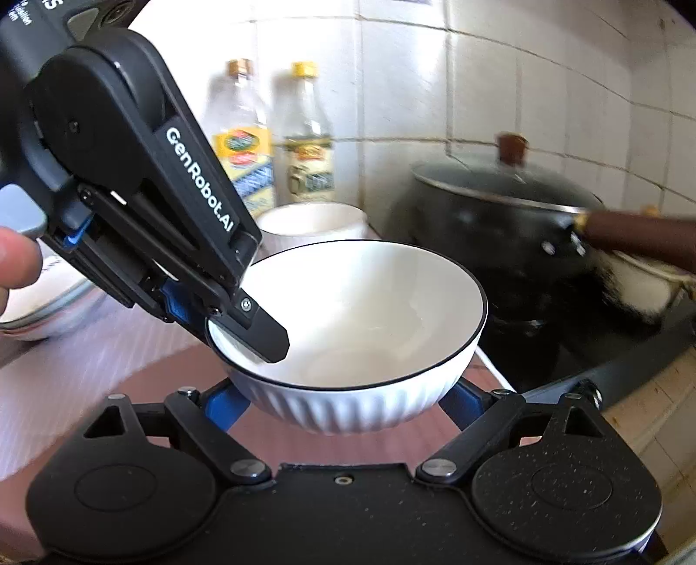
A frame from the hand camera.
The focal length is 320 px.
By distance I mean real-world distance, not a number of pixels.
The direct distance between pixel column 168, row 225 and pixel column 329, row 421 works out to 7 centimeters.
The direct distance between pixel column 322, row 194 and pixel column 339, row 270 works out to 27 centimeters.
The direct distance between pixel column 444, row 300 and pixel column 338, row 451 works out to 11 centimeters.
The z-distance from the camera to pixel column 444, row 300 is 14 centimeters.
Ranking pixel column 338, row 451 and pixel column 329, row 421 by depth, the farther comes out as pixel column 338, row 451.
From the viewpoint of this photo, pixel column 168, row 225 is 8 centimeters away.
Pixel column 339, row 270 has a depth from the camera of 17 centimeters.
